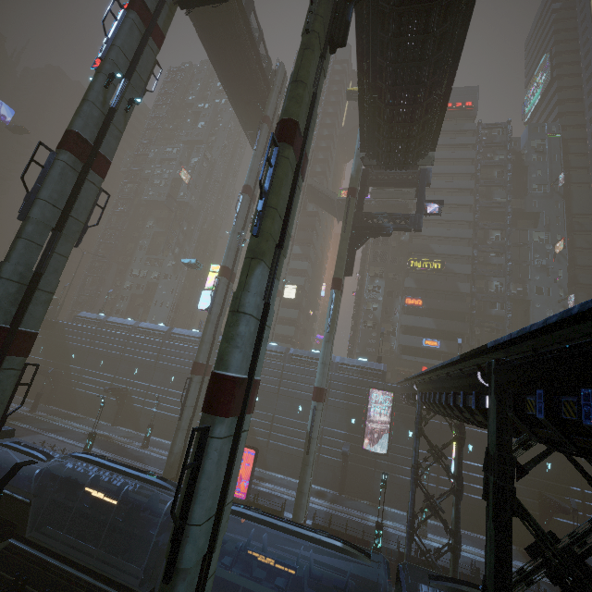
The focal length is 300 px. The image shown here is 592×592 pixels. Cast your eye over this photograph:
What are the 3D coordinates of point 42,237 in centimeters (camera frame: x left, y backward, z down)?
(1088, -1268, -252)

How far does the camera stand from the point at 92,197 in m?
14.5

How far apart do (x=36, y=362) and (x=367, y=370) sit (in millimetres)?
49534

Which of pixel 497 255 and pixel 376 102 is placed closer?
pixel 376 102

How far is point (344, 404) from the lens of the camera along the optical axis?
3359 centimetres

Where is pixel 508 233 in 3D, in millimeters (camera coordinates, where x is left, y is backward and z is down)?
(-32587, -45438, -9584)

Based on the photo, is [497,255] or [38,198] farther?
[497,255]

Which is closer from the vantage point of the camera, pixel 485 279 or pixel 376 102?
pixel 376 102

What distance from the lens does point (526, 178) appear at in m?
50.5

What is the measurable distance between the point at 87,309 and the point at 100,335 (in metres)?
21.8

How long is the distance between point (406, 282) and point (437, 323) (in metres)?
7.48

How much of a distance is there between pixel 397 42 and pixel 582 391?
18.2 m

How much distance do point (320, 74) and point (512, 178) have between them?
5706 cm

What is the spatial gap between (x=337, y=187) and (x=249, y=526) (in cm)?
6725

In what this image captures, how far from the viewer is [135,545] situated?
13156mm

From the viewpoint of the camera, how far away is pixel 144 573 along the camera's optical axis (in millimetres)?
11773

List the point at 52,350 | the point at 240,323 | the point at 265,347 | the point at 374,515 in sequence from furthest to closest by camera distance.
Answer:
the point at 52,350 → the point at 374,515 → the point at 265,347 → the point at 240,323

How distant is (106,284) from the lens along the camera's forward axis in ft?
211

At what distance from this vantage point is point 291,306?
5262 cm

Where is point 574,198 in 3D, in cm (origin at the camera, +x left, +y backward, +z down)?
(-4549, -4828, -1592)

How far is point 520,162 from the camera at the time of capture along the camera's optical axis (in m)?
50.7

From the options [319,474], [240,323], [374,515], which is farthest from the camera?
[319,474]

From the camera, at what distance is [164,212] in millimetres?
68438
